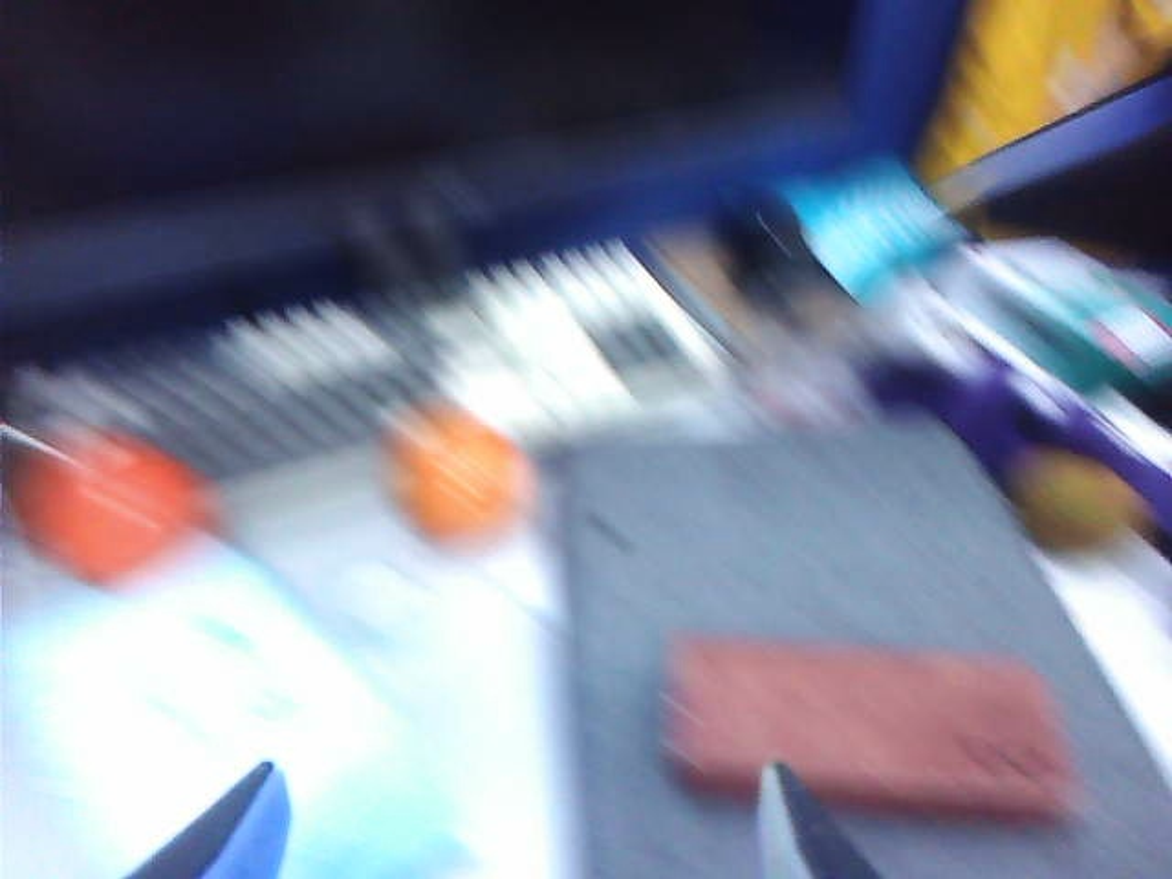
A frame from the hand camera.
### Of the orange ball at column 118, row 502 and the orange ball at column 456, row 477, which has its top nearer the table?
Of the orange ball at column 118, row 502 and the orange ball at column 456, row 477, the orange ball at column 456, row 477 is less tall.

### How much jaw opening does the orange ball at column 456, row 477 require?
The real width of the orange ball at column 456, row 477 is roughly 72 millimetres.

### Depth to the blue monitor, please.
Measured from the camera, the blue monitor is 405 millimetres away.

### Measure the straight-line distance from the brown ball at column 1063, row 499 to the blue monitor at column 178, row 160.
As the crow flies, the brown ball at column 1063, row 499 to the blue monitor at column 178, row 160 is 517 millimetres.

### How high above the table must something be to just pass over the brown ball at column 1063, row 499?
Measured up from the table, the highest point of the brown ball at column 1063, row 499 is at 45 millimetres.

